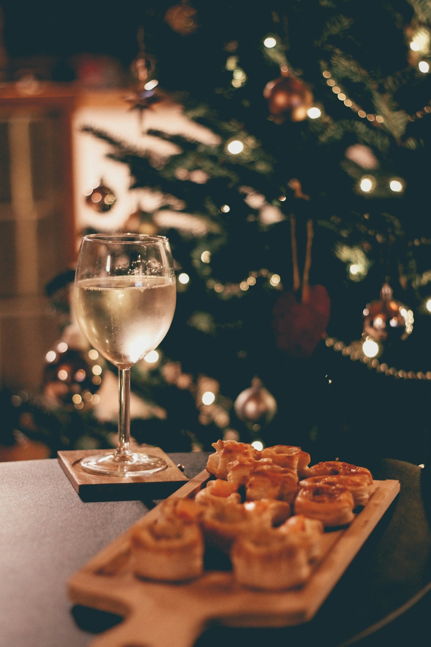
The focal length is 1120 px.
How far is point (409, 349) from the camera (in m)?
1.496
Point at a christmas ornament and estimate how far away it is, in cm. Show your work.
Location: (305, 311)
Endpoints: (299, 183), (299, 358)
Apparent size = 358 − 183 = 175 px
Real size ≈ 19.1 cm
Distance = focal length × real size / apparent size = 1120 × 19.1 / 175 = 122.2 cm
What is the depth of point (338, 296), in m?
1.410
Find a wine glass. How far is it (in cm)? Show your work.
Location: (123, 323)
Endpoints: (123, 474), (125, 233)
Apparent size = √((125 − 123)² + (474 − 233)²) = 241 px
Real size ≈ 18.9 cm
Distance = focal length × real size / apparent size = 1120 × 18.9 / 241 = 87.8 cm
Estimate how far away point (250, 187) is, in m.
1.372
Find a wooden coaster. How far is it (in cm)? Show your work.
Location: (120, 483)
Endpoints: (64, 473), (183, 483)
Apparent size = √((183 − 64)² + (483 − 473)²) = 119 px
Real size ≈ 8.9 cm
Distance = focal length × real size / apparent size = 1120 × 8.9 / 119 = 83.8 cm
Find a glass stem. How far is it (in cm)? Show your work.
Location: (124, 413)
Endpoints: (123, 455), (124, 368)
Apparent size = √((124 − 123)² + (455 − 368)²) = 87 px
Real size ≈ 6.9 cm
Distance = focal length × real size / apparent size = 1120 × 6.9 / 87 = 88.8 cm
